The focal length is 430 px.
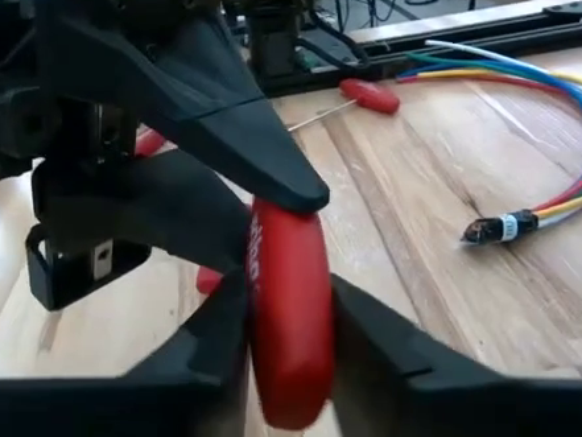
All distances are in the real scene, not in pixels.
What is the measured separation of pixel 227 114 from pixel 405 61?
40.9 centimetres

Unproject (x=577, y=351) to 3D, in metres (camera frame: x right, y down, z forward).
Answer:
(0.132, 0.062, 0.212)

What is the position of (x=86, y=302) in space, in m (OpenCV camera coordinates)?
(-0.128, 0.053, 0.255)

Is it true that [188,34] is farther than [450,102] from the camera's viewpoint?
No

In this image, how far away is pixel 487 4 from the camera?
94.0 centimetres

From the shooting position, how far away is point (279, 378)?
0.079 metres

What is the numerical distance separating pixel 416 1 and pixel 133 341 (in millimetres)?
4052

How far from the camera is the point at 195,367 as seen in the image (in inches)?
2.35

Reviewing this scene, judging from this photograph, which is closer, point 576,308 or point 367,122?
point 576,308

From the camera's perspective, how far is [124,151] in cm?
15.4

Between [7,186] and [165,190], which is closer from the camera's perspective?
[165,190]

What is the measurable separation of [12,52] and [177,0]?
5.1 cm

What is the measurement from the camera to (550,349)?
21.3 centimetres

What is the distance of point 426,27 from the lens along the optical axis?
59.0cm

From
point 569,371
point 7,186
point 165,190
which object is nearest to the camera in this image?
point 165,190

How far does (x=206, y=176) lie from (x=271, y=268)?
66 millimetres

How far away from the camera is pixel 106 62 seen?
0.103 m

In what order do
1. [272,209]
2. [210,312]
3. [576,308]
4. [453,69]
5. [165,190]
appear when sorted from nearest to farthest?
1. [210,312]
2. [272,209]
3. [165,190]
4. [576,308]
5. [453,69]

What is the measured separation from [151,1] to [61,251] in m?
0.086

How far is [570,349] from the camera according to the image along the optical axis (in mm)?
213

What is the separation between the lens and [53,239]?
5.36 inches

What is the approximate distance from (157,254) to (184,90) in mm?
199

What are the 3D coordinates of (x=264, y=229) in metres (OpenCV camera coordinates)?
(-0.007, 0.003, 0.102)
